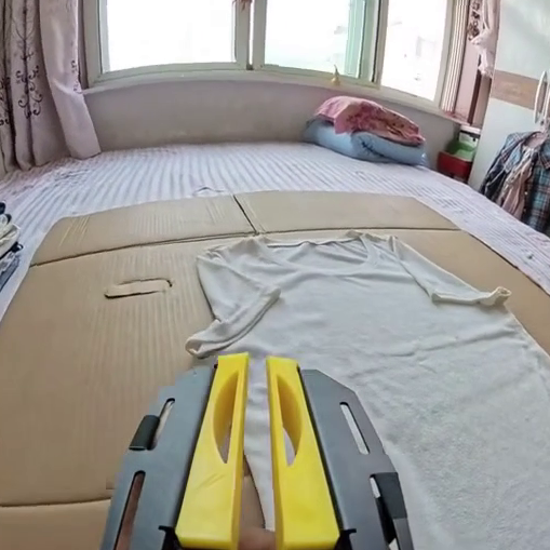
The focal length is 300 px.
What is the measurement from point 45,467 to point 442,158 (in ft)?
13.42

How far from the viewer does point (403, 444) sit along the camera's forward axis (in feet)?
1.19

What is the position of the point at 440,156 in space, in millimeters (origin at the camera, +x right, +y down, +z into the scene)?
(1911, -1480, 3277)

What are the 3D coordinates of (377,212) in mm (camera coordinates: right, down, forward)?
(397, -255, 1175)

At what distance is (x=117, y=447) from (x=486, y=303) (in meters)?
0.86

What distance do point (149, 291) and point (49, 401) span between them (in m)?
0.32

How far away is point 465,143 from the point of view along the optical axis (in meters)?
3.04

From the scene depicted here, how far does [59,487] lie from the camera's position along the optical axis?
0.25 meters

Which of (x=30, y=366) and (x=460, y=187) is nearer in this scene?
(x=30, y=366)

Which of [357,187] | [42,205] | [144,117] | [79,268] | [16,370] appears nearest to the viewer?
[16,370]

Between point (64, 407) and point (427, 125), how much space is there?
3.83m

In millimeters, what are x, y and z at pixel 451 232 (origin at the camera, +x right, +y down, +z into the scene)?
(705, -203, 1147)

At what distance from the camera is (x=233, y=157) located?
1.92 m

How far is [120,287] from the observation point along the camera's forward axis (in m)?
0.63

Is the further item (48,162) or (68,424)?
(48,162)

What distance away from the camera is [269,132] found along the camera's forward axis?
2.63m

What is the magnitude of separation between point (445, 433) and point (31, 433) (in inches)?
24.66

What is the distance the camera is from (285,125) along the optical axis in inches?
103.90

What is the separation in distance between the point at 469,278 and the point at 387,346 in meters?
0.49

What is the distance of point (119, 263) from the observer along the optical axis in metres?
0.72

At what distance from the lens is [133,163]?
5.800 feet

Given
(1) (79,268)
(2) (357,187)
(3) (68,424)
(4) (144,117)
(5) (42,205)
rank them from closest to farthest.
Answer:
(3) (68,424) → (1) (79,268) → (5) (42,205) → (2) (357,187) → (4) (144,117)

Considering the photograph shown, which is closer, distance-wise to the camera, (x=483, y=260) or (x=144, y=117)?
(x=483, y=260)
